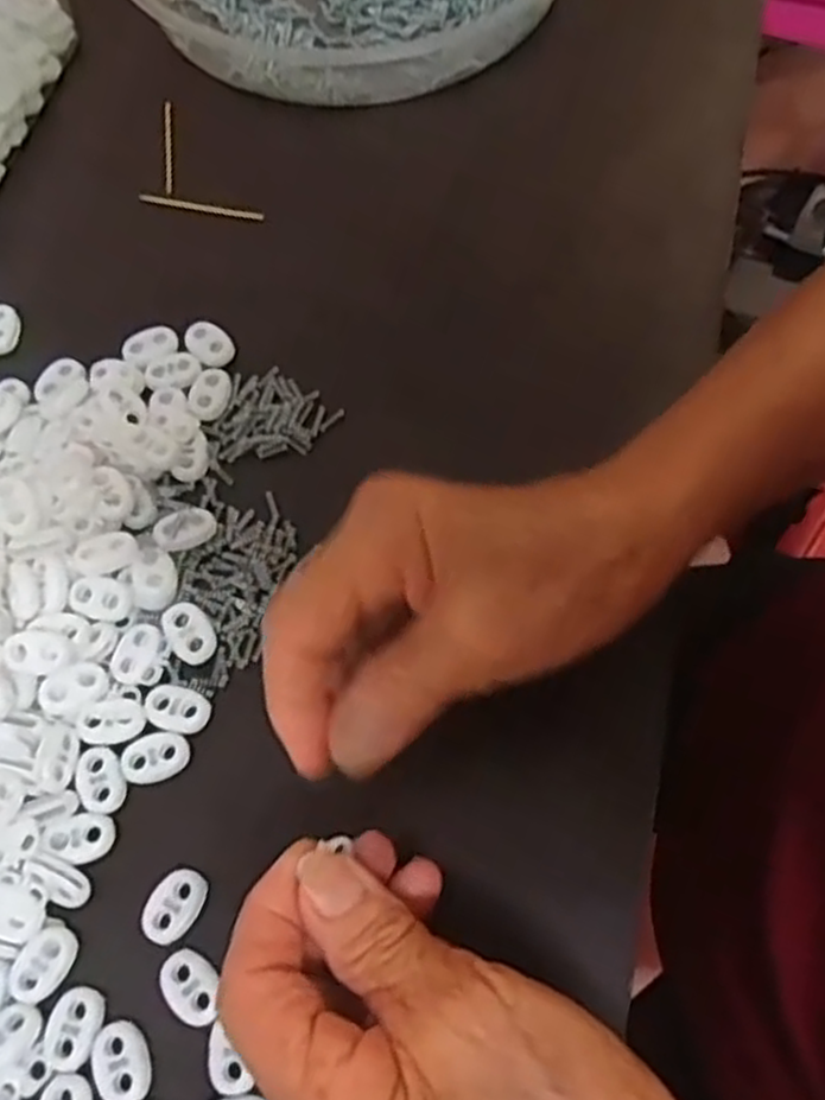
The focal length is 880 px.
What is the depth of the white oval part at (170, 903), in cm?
27.2
